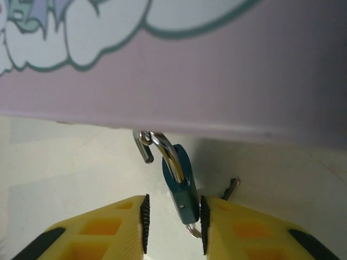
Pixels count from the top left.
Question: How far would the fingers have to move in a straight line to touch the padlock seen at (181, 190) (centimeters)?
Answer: 1.5 cm

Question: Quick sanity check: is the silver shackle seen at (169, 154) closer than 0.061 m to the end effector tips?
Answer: Yep

